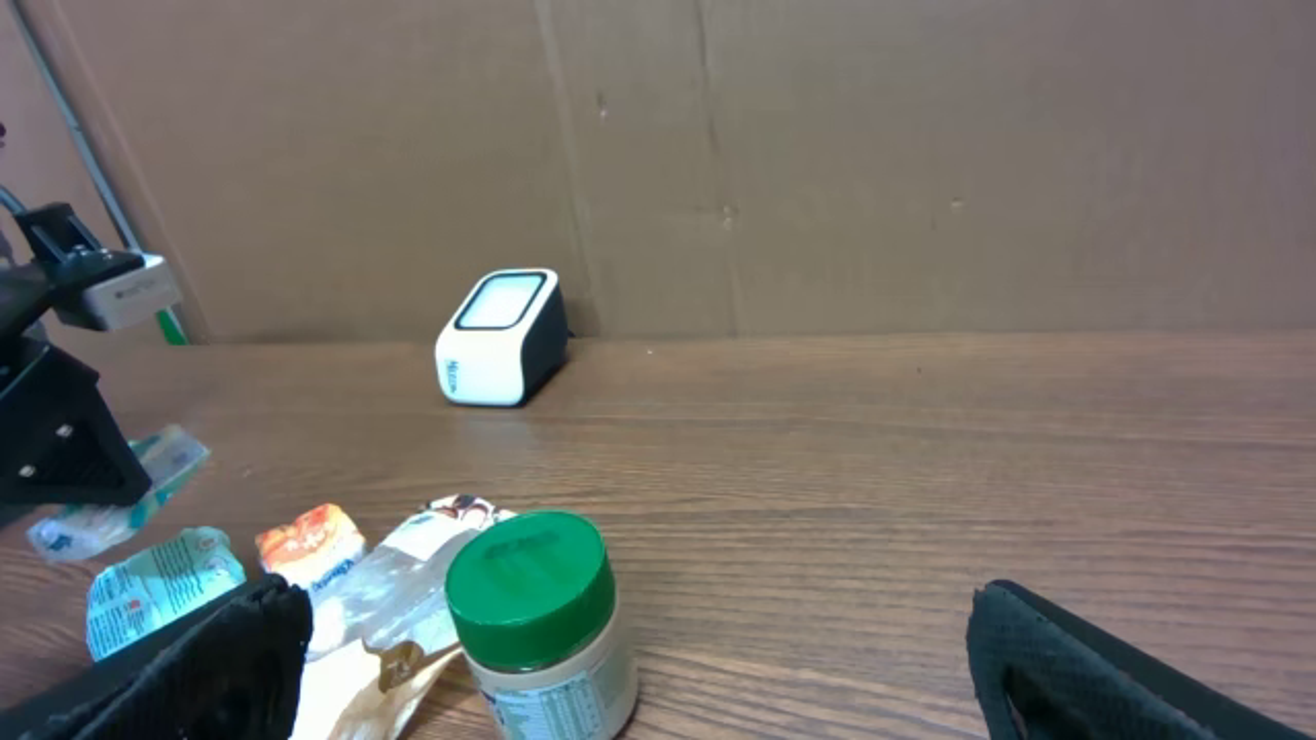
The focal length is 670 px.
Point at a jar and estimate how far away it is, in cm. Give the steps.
Pixel: (531, 586)
Edges: (465, 653), (620, 612)
Apparent size = √((620 - 465)² + (653 - 612)²) = 160 px
Physical size ≈ 6.1 cm
Depth = focal length × physical size / apparent size = 670 × 6.1 / 160 = 25.5 cm
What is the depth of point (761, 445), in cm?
47.1
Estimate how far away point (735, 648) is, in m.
0.316
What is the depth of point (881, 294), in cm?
59.0
